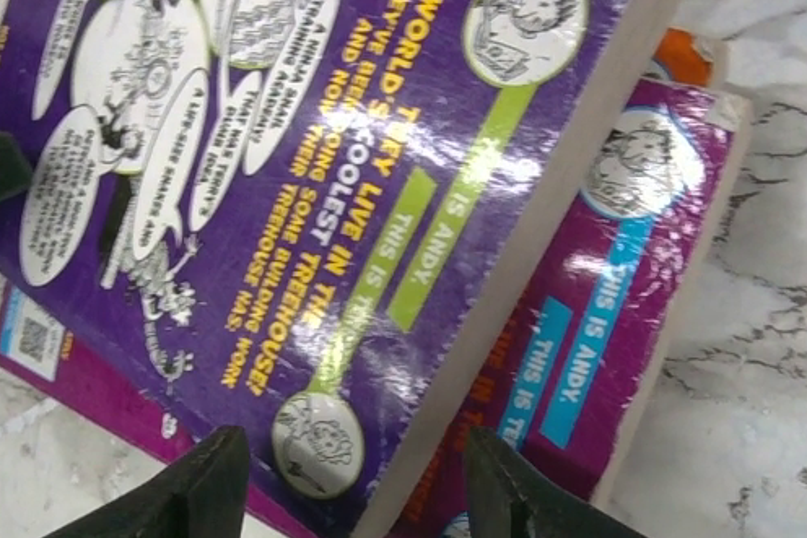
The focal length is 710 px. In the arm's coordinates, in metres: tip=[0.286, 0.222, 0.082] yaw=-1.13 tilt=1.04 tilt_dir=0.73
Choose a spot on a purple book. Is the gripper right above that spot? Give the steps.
Purple book: pixel (309, 127)
Spot straight below the gripper: (352, 439)
Error right in the picture ≈ -0.005 m
Error up in the picture ≈ 0.065 m
Picture right, in the arm's axes = (cos(yaw), sin(yaw)) = (cos(-1.13), sin(-1.13)) = (0.427, -0.904)
Picture up, in the arm's axes = (-sin(yaw), cos(yaw)) = (0.904, 0.427)
Move = error right × picture right + error up × picture up = -0.005 × (0.427, -0.904) + 0.065 × (0.904, 0.427) = (0.057, 0.032) m
Target = tip + move = (0.286, 0.222) + (0.057, 0.032) = (0.343, 0.254) m
Distance to move = √(0.057² + 0.032²) = 0.065 m
Lined up (within 0.02 m)? 0.065 ≥ 0.02, so no
